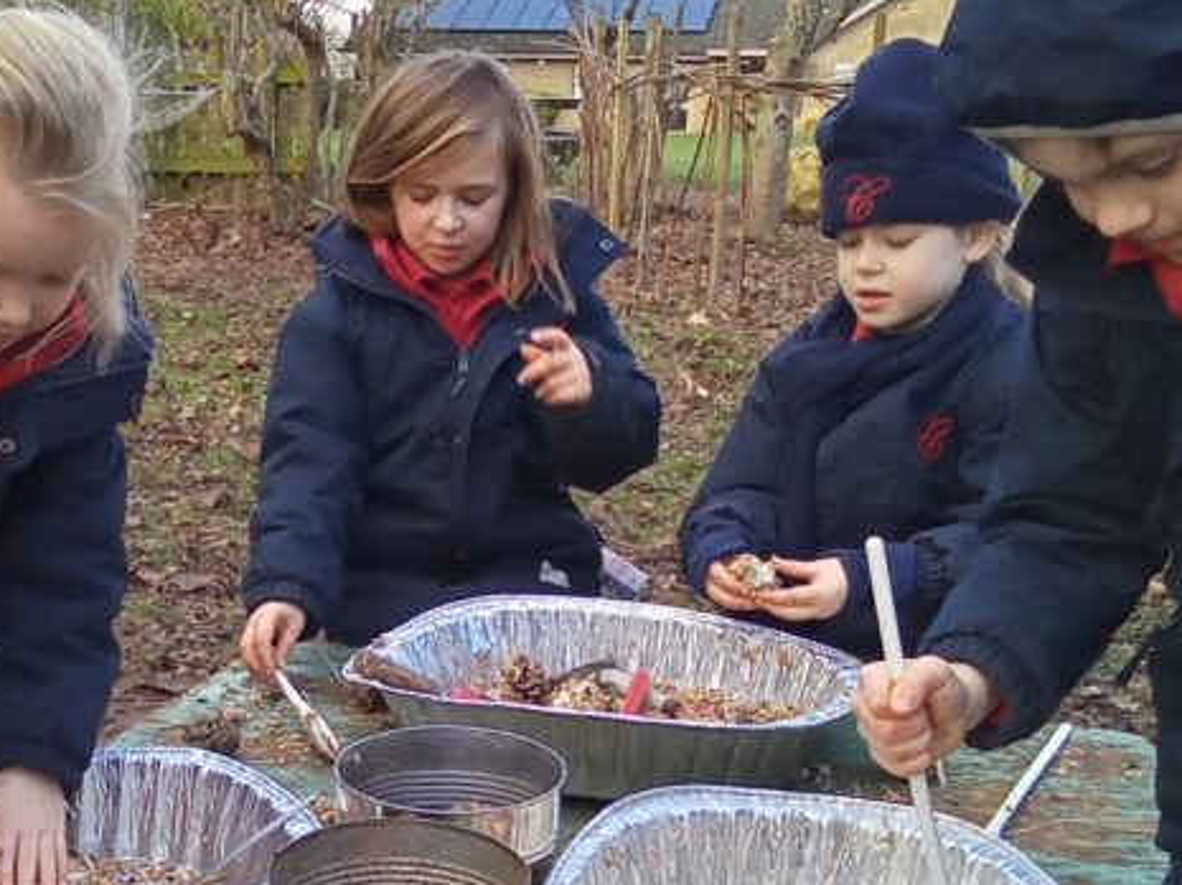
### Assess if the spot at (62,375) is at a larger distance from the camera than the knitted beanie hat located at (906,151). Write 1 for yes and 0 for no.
0

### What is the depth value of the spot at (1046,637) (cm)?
The spot at (1046,637) sits about 135.4 cm away.

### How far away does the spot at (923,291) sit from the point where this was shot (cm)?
Around 185.7 cm.

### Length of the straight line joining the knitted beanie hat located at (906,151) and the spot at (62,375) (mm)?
roughly 782 mm

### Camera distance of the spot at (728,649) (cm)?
It's about 166.1 cm away.

